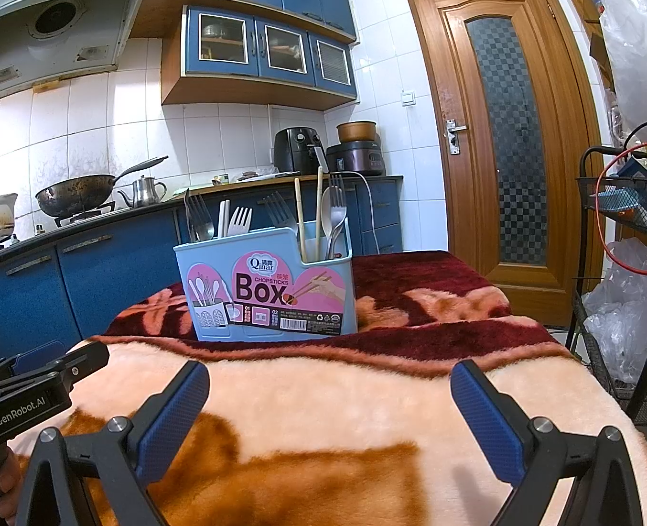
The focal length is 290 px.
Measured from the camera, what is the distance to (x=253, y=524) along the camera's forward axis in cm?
9.3

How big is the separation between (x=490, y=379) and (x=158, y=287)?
0.836 metres

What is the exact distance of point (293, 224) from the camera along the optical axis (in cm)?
32.5

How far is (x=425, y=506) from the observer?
94 mm

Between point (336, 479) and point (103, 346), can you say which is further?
point (103, 346)

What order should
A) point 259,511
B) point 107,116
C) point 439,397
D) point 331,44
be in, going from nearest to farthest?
point 259,511 → point 439,397 → point 107,116 → point 331,44

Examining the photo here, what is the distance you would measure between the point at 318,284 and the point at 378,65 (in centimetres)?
172.5

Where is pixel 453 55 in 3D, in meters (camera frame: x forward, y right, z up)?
(1.085, 0.635, 1.048)

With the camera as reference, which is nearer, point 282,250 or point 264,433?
point 264,433

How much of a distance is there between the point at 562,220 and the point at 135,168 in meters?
1.758

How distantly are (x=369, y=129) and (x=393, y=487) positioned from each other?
162.7 centimetres

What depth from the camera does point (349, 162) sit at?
1509 mm

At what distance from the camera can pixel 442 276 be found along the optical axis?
40.6 cm

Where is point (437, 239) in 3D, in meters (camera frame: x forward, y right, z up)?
(1.547, 0.637, 0.134)

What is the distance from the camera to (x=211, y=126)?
4.283ft

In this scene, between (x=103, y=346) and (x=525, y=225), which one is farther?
(x=525, y=225)

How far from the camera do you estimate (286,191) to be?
3.476 feet

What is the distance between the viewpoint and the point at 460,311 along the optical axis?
0.310 meters

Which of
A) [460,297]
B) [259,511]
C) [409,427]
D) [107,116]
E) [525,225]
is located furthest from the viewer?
[525,225]

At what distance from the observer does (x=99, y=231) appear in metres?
0.615

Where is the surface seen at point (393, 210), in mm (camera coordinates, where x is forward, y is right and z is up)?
(1596, 391, 298)

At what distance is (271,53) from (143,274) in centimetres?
116.9

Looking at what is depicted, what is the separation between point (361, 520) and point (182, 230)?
86.0 cm
